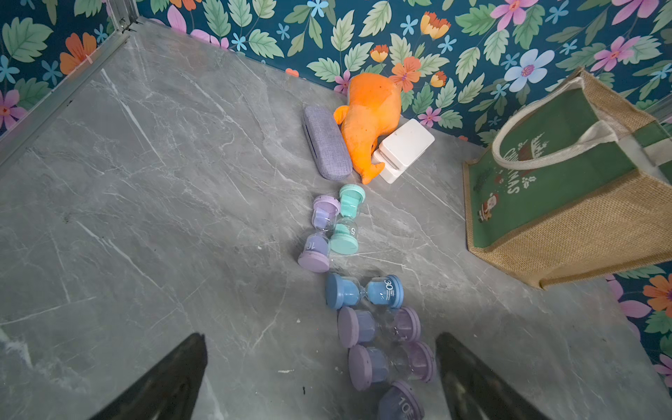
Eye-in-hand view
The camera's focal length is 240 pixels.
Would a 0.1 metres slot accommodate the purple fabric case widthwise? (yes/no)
Yes
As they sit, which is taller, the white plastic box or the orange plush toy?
The orange plush toy
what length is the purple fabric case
~0.150 metres
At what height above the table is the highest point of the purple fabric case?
~0.040 metres
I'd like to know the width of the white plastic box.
~0.067 metres
